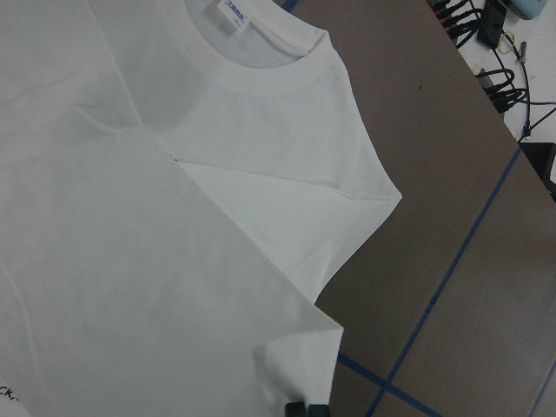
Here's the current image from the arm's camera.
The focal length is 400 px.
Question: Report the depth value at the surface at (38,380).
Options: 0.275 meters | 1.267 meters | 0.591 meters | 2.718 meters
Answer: 0.275 meters

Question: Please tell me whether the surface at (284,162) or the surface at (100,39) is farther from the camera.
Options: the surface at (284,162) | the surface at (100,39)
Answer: the surface at (284,162)

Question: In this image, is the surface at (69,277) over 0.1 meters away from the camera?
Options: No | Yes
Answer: Yes

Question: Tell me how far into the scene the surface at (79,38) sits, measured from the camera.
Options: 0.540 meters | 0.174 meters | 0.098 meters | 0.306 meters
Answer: 0.306 meters

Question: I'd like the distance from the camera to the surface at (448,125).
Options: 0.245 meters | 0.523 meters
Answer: 0.523 meters

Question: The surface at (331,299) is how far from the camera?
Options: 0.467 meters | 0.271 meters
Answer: 0.467 meters

